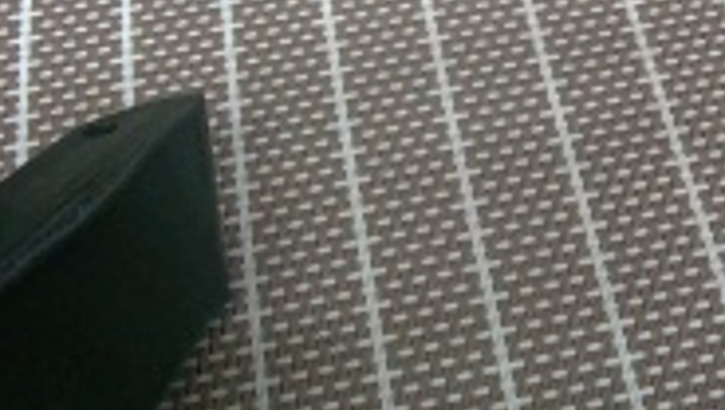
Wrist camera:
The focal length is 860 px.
**How far back from the lens is pixel <533, 325>? Tell me briefly.**
Depth: 9.5cm.

**How far back from the lens is pixel <254, 17>? Tell me briefly.**
Depth: 11.5cm.

**How far back from the lens is pixel <612, 100>? Tell me briefly.**
Depth: 10.2cm.

